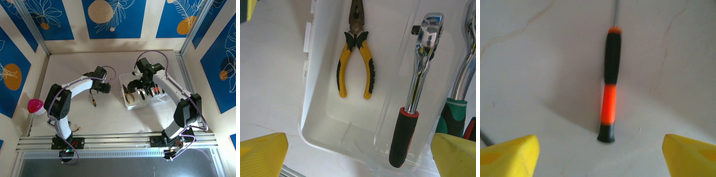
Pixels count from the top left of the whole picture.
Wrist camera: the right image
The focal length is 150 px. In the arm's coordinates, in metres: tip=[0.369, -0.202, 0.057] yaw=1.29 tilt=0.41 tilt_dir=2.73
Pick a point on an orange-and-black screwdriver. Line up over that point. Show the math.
Orange-and-black screwdriver: at (610, 84)
Spot straight below the gripper: (598, 128)
Error right in the image: about 0.010 m
Error up in the image: about 0.036 m
Image right, in the arm's axes = (cos(yaw), sin(yaw)) = (cos(1.29), sin(1.29)) = (0.277, 0.961)
Image up, in the arm's axes = (-sin(yaw), cos(yaw)) = (-0.961, 0.277)
Move = error right * image right + error up * image up = 0.010 * (0.277, 0.961) + 0.036 * (-0.961, 0.277) = (-0.032, 0.020) m
New position = tip + move = (0.369, -0.202) + (-0.032, 0.020) = (0.337, -0.182) m
Length of the move = sqrt((-0.032)^2 + 0.020^2) = 0.038 m
Lined up to begin with (within 0.02 m)? 0.038 >= 0.02, so no
